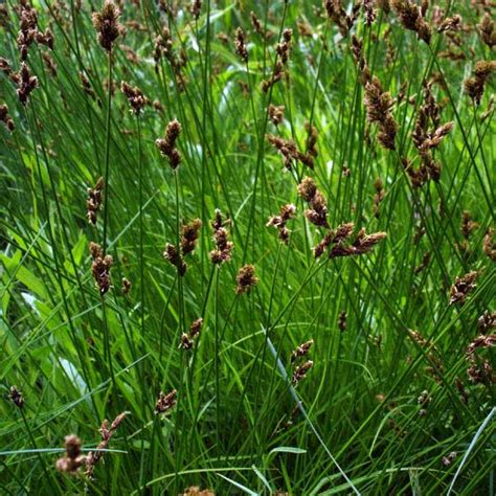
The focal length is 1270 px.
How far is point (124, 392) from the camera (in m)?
0.600
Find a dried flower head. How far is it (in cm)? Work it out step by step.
Location: (381, 112)
Endpoints: (372, 80), (391, 149)
Size in pixels = √((391 − 372)² + (149 − 80)²) = 72 px
True size ≈ 2.8 cm
Depth = focal length × true size / size in pixels = 1270 × 2.8 / 72 = 49.4 cm
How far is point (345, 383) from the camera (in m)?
0.635
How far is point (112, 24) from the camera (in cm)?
48.4
